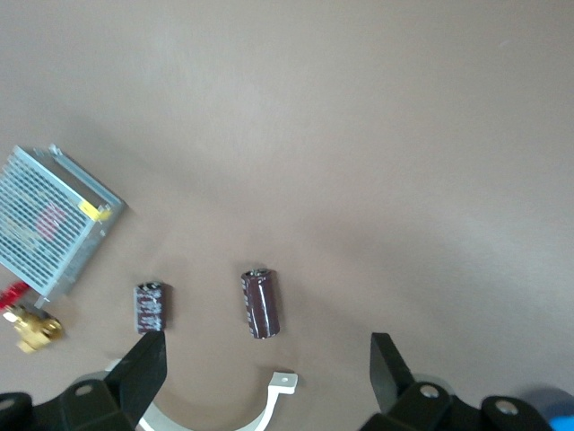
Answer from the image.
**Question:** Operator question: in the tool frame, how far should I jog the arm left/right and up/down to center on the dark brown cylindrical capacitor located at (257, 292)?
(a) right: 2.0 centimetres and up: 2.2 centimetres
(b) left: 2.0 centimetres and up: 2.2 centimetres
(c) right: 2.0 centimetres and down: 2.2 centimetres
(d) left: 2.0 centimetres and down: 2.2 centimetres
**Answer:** (d)

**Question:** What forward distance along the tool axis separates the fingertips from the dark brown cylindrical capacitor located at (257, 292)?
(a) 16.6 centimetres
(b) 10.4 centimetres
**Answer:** (a)

